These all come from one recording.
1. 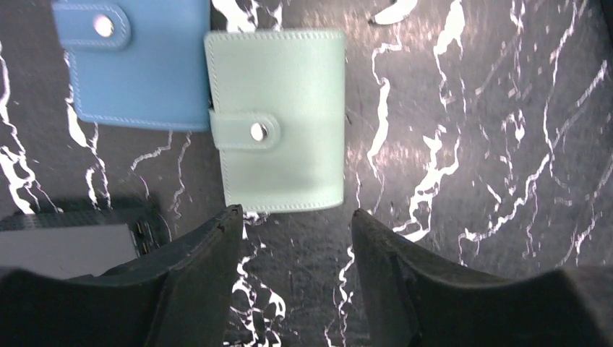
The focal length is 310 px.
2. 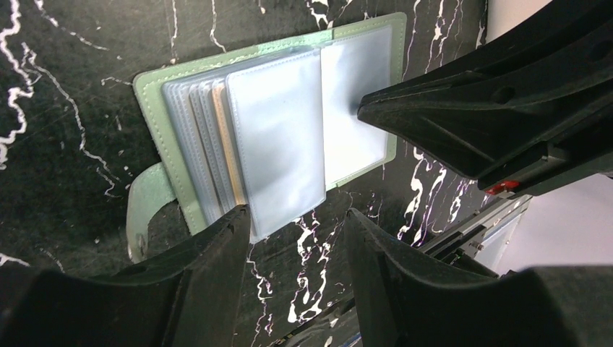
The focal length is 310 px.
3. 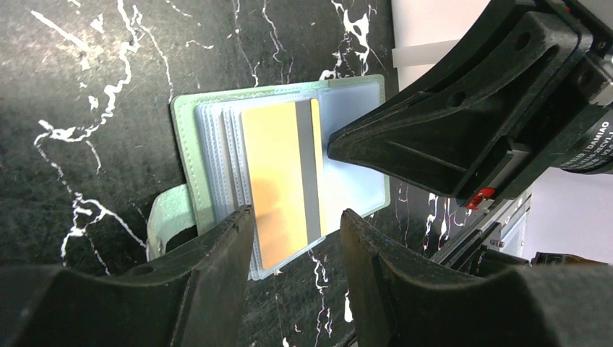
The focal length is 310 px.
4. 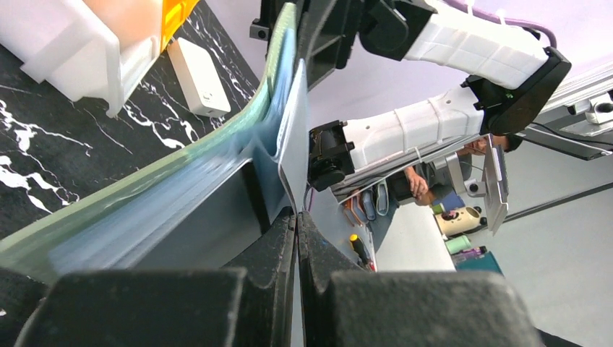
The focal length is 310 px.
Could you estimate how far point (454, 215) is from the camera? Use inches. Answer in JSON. {"estimate_in": 113.8}
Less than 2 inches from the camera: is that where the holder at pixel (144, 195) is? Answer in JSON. {"estimate": false}
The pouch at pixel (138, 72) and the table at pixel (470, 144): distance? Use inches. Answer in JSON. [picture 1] {"estimate_in": 8.2}
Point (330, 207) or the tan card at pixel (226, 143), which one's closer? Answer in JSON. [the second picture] {"estimate": "tan card at pixel (226, 143)"}
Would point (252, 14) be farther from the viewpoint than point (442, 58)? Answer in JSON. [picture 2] {"estimate": false}
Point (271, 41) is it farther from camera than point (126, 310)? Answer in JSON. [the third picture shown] {"estimate": true}
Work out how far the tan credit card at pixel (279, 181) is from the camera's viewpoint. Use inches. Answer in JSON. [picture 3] {"estimate_in": 6.7}
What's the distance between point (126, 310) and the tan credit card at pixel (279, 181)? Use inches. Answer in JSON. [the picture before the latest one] {"estimate_in": 4.9}
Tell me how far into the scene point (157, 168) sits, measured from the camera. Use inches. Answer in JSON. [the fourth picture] {"estimate_in": 3.7}
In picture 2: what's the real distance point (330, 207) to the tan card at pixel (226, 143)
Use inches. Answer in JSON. {"estimate_in": 4.7}
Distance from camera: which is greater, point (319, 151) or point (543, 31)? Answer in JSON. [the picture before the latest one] {"estimate": "point (319, 151)"}
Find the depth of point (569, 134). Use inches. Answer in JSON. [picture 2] {"estimate_in": 5.3}
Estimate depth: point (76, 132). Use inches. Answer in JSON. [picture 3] {"estimate_in": 4.6}
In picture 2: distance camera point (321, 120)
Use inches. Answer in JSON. {"estimate_in": 6.8}
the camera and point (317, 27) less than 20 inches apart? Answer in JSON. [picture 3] {"estimate": true}
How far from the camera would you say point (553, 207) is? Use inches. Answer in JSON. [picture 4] {"estimate_in": 101.7}
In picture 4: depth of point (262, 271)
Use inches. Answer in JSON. {"estimate_in": 2.9}
